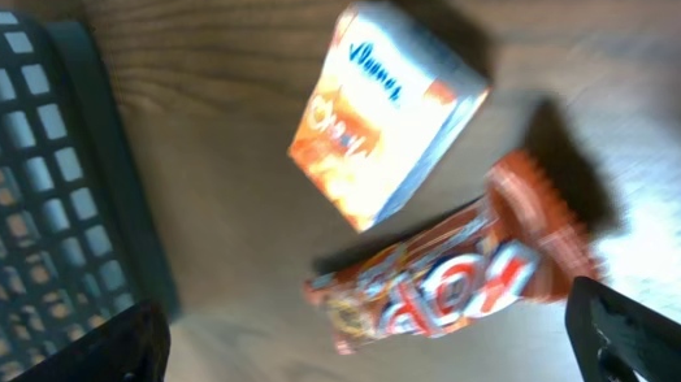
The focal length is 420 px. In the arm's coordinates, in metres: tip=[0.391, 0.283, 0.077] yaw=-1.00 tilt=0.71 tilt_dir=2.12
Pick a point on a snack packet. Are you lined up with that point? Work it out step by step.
Snack packet: pixel (504, 252)
Going straight down, the gripper lands at: (475, 224)
Gap right in the image ≈ 0.012 m
Gap up in the image ≈ -0.004 m
Image right, in the arm's axes = (cos(yaw), sin(yaw)) = (cos(-1.00), sin(-1.00)) = (0.540, -0.841)
Image up, in the arm's axes = (-sin(yaw), cos(yaw)) = (0.841, 0.540)
Move = gap right * image right + gap up * image up = 0.012 * (0.540, -0.841) + (-0.004) * (0.841, 0.540) = (0.003, -0.012) m
Goal = tip + move = (0.391, 0.283) + (0.003, -0.012) = (0.394, 0.271) m
Distance to move = sqrt(0.003^2 + (-0.012)^2) = 0.012 m
Lined up (within 0.02 m)? 0.012 < 0.02, so yes
